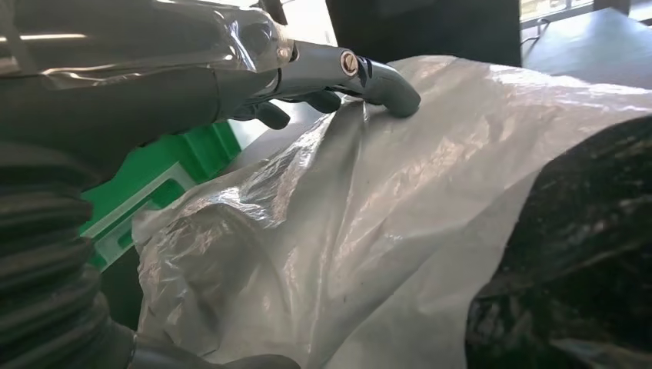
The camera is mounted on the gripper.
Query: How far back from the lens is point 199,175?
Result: Maybe 342 millimetres.
